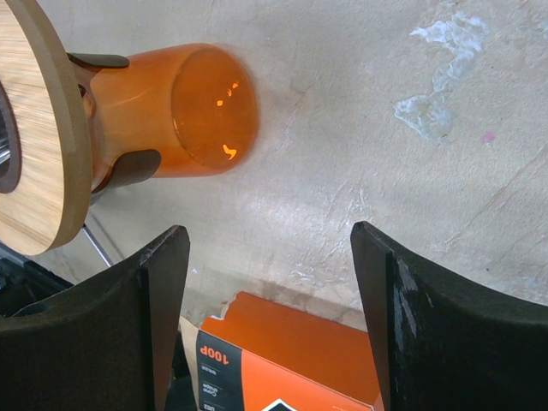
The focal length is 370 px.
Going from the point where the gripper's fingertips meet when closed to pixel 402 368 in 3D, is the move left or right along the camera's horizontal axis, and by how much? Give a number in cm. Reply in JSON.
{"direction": "right", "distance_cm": 3.7}

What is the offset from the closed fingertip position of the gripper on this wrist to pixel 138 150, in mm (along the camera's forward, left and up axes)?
(38, 64, 56)

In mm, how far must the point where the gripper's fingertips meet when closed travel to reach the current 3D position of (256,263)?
137

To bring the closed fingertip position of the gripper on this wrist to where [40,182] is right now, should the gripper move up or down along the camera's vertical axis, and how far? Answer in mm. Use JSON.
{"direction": "up", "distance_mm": 37}

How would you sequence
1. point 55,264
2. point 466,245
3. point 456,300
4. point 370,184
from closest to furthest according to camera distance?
point 456,300
point 466,245
point 370,184
point 55,264

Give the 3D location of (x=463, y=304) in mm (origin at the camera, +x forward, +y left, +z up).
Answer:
(78, -40, -21)

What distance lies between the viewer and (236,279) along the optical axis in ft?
0.986

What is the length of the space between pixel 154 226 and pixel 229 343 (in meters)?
0.147

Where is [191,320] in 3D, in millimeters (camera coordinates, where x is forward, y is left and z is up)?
(348, 78, -109)

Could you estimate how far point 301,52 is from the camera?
22.2 centimetres

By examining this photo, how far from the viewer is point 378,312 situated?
0.376ft

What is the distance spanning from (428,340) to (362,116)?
15.7 centimetres

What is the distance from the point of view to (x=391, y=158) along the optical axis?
208 mm

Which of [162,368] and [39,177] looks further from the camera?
[39,177]

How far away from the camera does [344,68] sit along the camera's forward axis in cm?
21.1

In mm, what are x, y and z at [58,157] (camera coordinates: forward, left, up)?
(131, 77, 17)

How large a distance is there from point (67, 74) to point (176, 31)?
16.4 centimetres

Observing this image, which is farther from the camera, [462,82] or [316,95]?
[316,95]

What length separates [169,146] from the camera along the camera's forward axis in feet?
0.659

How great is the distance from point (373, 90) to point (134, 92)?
125mm

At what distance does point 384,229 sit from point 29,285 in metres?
0.514

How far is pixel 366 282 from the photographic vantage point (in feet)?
0.422

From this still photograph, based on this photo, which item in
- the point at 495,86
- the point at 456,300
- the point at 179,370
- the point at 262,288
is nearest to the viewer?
the point at 456,300

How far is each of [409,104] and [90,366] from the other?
0.185 meters

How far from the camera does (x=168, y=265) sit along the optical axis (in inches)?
4.80

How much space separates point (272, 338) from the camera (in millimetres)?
245

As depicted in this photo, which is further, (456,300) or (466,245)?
(466,245)
